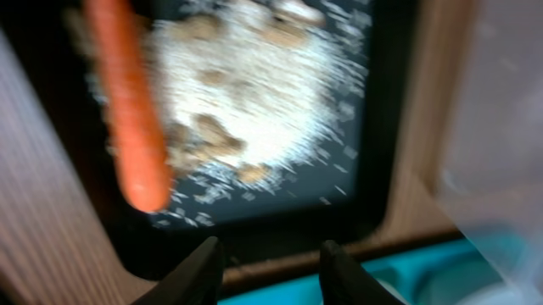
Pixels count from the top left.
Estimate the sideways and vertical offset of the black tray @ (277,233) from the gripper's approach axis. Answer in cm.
0.5 cm to the right, then 9.1 cm down.
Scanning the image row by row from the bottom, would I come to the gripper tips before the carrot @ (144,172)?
Yes.
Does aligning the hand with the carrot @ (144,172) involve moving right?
No.
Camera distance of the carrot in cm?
16.1 cm.
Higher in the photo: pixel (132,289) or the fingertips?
The fingertips.
